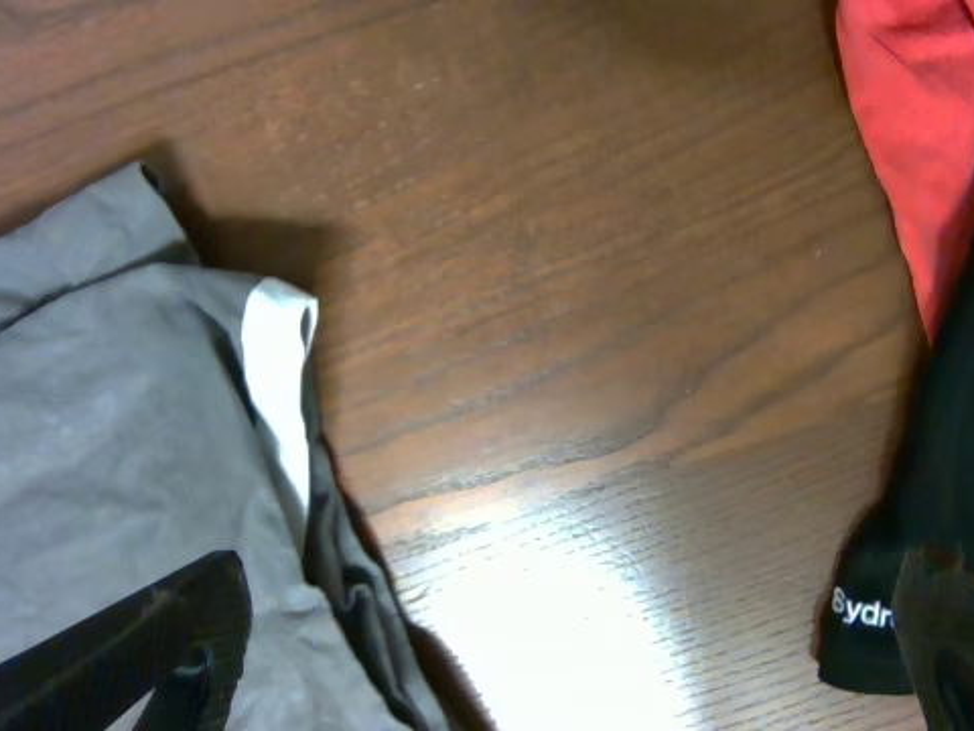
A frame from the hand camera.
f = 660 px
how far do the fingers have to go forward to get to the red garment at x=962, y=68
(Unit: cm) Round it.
The approach depth from the fingertips to the red garment is about 18 cm.
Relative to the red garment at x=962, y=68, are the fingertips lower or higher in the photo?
The fingertips are lower in the photo.
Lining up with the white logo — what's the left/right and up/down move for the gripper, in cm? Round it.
Aligning the claw with the white logo in the end effector's frame takes 12 cm right and 12 cm down.
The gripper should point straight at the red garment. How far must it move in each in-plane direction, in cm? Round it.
The gripper is lined up with the red garment once it moves 14 cm right and 7 cm up.
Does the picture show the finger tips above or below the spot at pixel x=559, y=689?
The finger tips appear above the spot at pixel x=559, y=689 in the picture.
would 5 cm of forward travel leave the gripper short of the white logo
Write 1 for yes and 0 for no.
1
